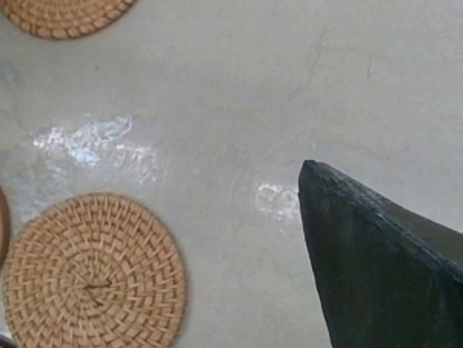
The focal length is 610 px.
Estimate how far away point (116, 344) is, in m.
0.302
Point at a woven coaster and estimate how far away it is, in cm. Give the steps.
Location: (96, 279)
Edge pixels: (12, 333), (177, 250)
Size in pixels = sqrt((177 - 12)^2 + (333 - 250)^2) = 185 px
Physical size: about 9.8 cm
Distance = focal length * physical size / size in pixels = 610 * 9.8 / 185 = 32.3 cm
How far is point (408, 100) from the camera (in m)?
0.301
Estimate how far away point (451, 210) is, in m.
0.283
